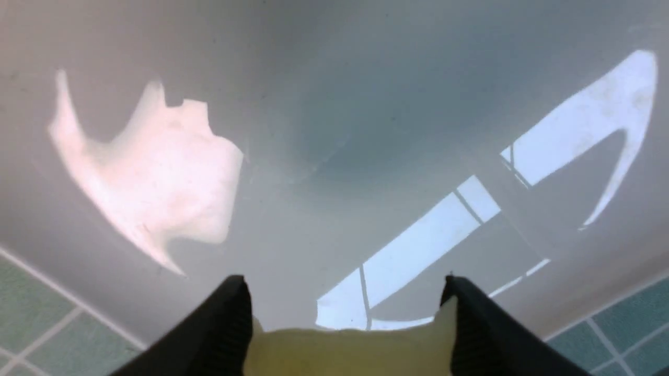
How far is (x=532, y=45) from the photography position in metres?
0.15

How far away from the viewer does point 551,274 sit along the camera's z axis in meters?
0.20

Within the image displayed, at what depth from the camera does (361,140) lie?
15.6 cm

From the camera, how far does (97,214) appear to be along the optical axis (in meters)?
0.15

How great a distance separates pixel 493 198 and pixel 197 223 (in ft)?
0.35

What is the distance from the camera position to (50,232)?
0.489 ft

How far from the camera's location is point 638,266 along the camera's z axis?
0.629 feet

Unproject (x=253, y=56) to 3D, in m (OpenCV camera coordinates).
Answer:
(-0.024, -0.040, 0.137)

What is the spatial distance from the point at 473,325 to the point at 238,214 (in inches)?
3.71

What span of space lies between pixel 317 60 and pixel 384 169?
44 mm

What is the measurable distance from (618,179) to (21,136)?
7.89 inches

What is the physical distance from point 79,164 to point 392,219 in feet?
0.34

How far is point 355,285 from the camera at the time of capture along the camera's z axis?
18.4 centimetres

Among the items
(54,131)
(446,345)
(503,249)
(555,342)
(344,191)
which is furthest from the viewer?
(555,342)

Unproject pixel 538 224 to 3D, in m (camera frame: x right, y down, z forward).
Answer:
(0.078, 0.012, 0.183)

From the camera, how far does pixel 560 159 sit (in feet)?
0.56

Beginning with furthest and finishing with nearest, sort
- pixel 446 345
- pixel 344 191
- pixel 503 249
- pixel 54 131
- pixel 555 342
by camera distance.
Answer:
pixel 555 342
pixel 503 249
pixel 344 191
pixel 54 131
pixel 446 345

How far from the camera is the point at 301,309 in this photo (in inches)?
7.33

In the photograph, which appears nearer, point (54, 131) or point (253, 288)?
point (54, 131)

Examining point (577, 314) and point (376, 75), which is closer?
point (376, 75)

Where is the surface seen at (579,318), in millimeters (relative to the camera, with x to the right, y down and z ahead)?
(99, 51, 193)

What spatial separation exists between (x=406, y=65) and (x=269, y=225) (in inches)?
2.80

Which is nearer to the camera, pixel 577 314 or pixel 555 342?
pixel 577 314
